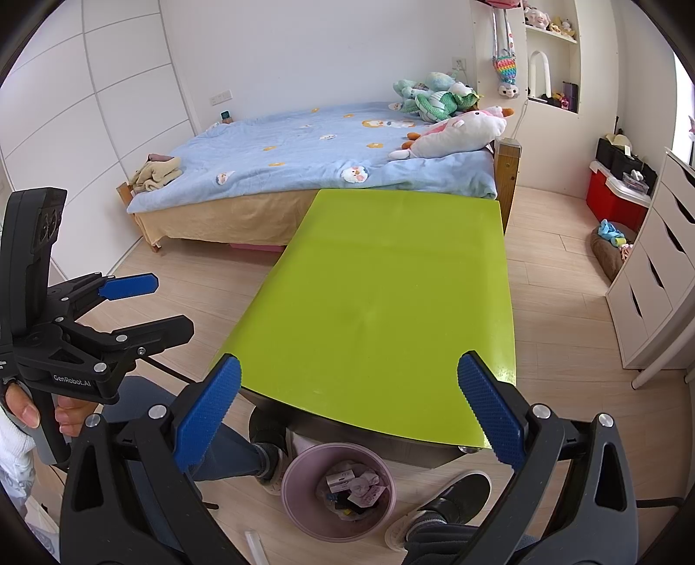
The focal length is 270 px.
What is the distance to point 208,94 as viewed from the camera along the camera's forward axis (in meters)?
1.695

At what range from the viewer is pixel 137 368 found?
2.834 feet

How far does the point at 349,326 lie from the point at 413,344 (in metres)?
0.103

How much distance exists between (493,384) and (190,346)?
3.602ft

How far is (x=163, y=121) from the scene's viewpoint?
160.4 centimetres

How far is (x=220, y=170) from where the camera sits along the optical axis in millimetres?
1009

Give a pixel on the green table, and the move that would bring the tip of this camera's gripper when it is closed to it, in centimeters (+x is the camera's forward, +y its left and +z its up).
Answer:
[391,296], offset (31.5, -7.2, 1.2)

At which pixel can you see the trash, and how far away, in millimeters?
[354, 484], 482 millimeters

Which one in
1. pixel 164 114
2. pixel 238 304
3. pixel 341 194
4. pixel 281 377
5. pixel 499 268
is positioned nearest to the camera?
pixel 281 377

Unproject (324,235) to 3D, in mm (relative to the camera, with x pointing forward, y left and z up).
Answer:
(589, 51, 102)

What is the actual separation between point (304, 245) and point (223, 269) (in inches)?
32.11

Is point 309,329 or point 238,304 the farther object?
point 238,304

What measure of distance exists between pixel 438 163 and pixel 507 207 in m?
0.229

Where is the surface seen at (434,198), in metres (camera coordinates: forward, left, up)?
(0.637, -0.222, 0.212)

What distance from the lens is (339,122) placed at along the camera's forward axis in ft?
4.232

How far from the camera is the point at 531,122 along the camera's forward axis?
1.080 meters

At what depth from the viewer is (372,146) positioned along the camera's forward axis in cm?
94.2

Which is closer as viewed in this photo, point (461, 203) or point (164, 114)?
point (461, 203)

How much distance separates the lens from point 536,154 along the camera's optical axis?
1.205 m
